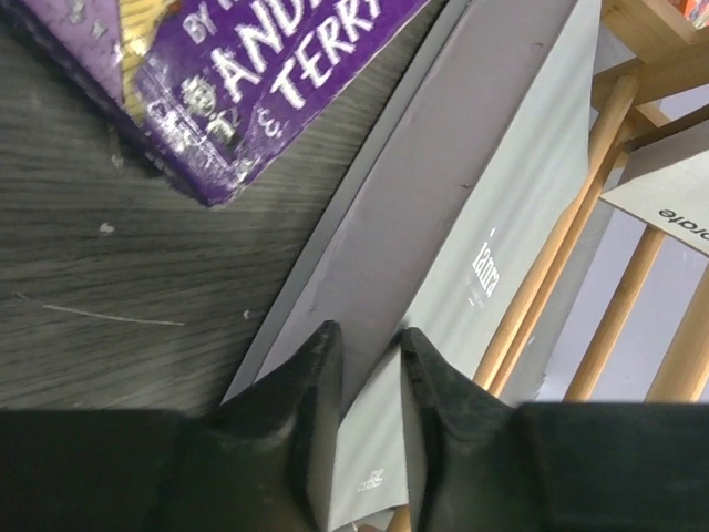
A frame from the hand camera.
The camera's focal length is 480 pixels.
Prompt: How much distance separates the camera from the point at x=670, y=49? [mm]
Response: about 261 mm

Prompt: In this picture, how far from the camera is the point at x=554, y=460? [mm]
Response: about 31 mm

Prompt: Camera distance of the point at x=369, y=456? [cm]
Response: about 17.2 cm

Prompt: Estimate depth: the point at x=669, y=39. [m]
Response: about 0.255 m

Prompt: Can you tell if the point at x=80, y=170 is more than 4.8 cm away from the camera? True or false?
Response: true

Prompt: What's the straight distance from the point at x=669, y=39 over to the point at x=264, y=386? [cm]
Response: about 29.3 cm

